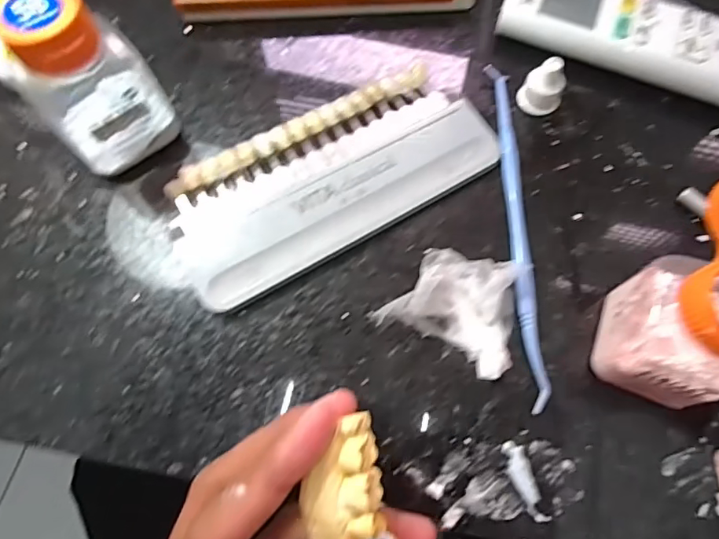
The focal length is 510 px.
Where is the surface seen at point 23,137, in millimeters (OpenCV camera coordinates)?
(-154, -62, 252)

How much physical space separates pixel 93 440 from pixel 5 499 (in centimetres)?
92.8

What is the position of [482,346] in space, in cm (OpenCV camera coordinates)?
(5.1, 3.1, 20.6)

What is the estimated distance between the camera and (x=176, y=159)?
246 mm

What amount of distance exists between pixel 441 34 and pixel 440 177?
93mm

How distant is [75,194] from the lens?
23.9cm

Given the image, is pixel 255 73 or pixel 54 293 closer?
pixel 54 293

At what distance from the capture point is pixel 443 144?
0.236 metres

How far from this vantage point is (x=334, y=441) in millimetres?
159

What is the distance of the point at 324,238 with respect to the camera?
0.223 meters

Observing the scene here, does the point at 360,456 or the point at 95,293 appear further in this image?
the point at 95,293

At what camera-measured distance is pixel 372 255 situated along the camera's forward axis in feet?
0.735

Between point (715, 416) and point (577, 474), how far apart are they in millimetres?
64

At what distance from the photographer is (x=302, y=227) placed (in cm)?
22.3

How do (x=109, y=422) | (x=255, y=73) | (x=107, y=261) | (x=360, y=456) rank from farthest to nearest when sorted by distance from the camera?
(x=255, y=73), (x=107, y=261), (x=109, y=422), (x=360, y=456)

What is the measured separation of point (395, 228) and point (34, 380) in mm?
152

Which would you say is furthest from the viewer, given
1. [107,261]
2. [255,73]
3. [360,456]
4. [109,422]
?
[255,73]

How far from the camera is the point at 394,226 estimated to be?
0.750ft

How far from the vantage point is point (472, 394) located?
0.203m

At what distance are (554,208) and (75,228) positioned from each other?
21.2cm

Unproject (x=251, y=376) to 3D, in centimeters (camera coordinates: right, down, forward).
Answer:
(-4.1, 4.1, 20.9)

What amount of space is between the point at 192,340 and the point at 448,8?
21.3cm

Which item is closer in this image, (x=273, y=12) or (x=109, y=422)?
(x=109, y=422)
